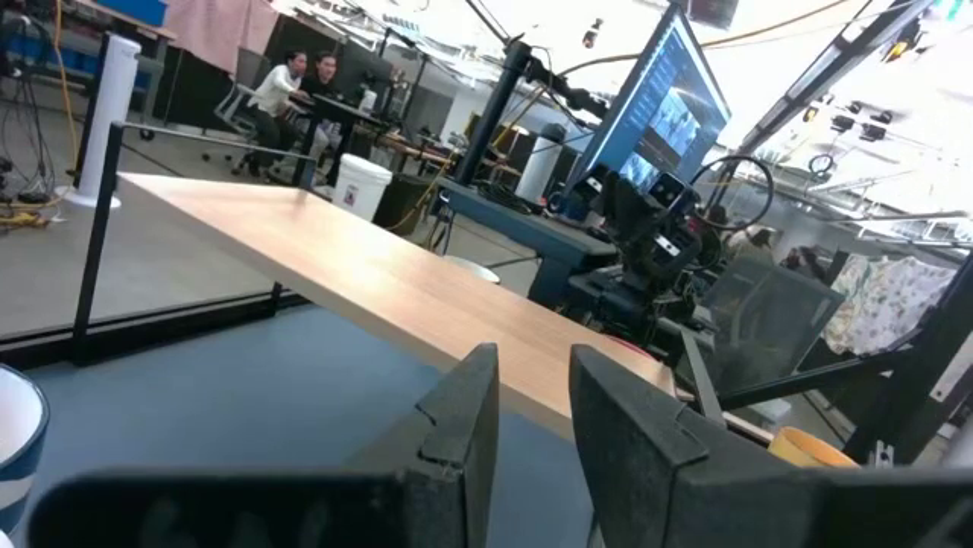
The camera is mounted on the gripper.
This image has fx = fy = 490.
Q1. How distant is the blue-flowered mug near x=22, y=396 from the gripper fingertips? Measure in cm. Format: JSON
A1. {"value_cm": 20.7}

